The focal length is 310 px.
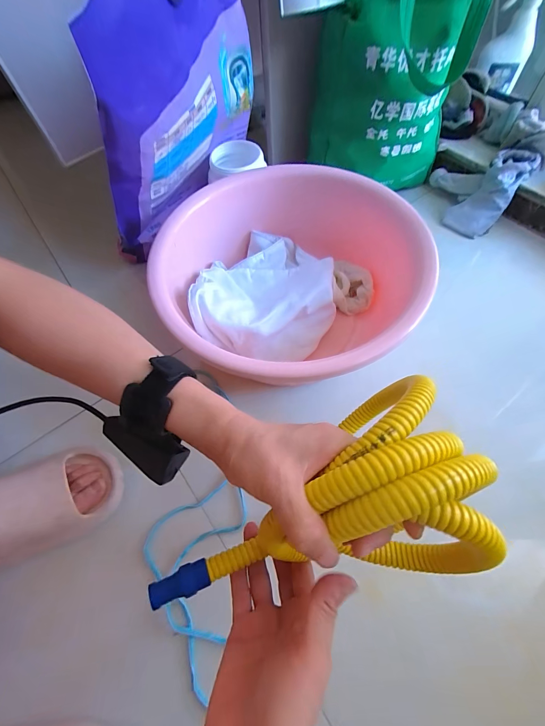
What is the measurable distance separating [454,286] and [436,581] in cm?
49.6

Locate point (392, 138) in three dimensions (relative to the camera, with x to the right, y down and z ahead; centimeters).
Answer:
(21.2, -39.8, 54.7)

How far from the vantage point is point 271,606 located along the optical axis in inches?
9.52

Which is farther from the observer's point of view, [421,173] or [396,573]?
[421,173]

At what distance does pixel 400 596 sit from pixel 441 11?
0.767 metres

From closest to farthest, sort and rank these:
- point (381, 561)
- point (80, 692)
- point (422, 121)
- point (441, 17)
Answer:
1. point (381, 561)
2. point (80, 692)
3. point (441, 17)
4. point (422, 121)

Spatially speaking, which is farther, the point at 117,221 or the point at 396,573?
the point at 117,221

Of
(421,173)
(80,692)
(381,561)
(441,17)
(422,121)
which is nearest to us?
(381,561)

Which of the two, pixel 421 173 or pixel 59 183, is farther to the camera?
pixel 59 183

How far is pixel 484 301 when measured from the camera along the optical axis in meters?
0.613

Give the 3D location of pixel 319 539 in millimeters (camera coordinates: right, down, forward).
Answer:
(25, 95, 166)

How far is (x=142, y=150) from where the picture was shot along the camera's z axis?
1.127 feet

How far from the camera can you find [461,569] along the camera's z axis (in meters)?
0.208

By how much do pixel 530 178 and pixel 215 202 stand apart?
600mm

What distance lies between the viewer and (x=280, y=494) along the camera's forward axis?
17.6 centimetres

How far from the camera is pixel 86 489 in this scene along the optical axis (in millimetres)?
403

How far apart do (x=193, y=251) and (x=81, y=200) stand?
3.731ft

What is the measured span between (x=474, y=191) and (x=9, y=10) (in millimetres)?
744

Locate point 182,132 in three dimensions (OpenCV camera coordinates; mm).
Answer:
(-114, -291, 391)

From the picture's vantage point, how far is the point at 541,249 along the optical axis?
649mm

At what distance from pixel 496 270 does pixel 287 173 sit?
46.1cm

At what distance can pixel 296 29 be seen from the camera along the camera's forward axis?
451mm

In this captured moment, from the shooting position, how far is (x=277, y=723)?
6.20 inches
